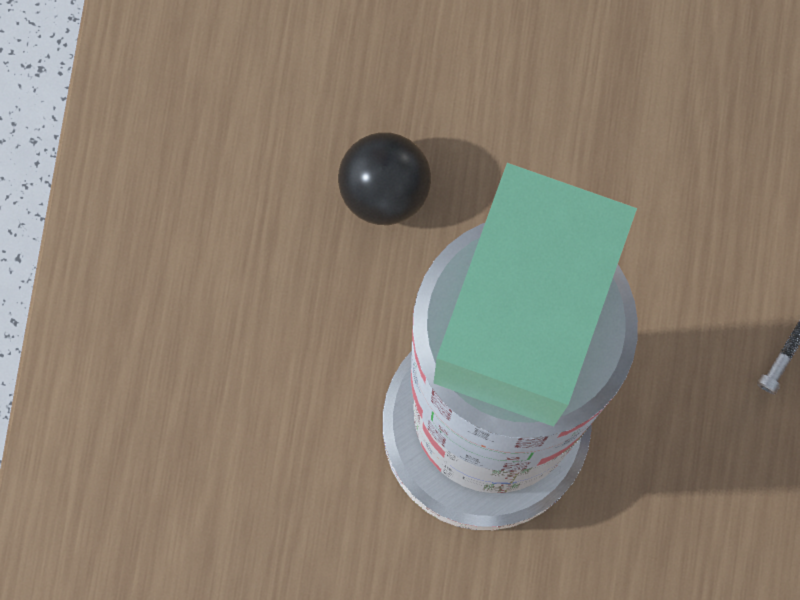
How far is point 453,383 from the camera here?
1.956ft

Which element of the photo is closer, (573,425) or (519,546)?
(573,425)

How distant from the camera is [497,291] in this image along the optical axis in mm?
562

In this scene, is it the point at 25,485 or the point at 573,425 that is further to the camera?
the point at 25,485

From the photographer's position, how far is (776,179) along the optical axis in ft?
2.977

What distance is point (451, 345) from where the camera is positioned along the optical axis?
55.9 centimetres

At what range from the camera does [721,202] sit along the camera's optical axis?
0.906 metres

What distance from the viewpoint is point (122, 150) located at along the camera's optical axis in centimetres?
91.0

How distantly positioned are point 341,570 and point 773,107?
27.2 cm

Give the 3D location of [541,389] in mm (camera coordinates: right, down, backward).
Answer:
(37, 24, -557)

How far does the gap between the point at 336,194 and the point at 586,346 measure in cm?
36.0

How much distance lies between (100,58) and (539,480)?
0.874 feet

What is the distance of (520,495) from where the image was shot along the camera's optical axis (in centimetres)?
85.0

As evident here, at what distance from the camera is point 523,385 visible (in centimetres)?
55.7

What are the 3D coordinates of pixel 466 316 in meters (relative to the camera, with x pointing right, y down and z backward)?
(0.018, 0.004, -0.560)

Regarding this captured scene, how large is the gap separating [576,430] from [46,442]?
1.069 feet

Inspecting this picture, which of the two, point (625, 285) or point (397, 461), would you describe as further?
point (397, 461)
